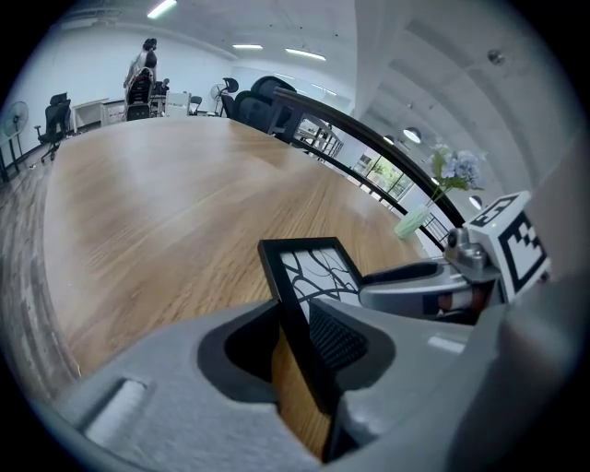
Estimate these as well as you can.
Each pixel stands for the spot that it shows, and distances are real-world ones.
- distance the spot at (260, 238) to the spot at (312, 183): 25.6 cm
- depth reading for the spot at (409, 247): 37.7 cm
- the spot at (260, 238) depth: 15.6 cm
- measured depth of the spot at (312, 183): 35.4 cm
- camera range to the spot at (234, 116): 69.4 cm
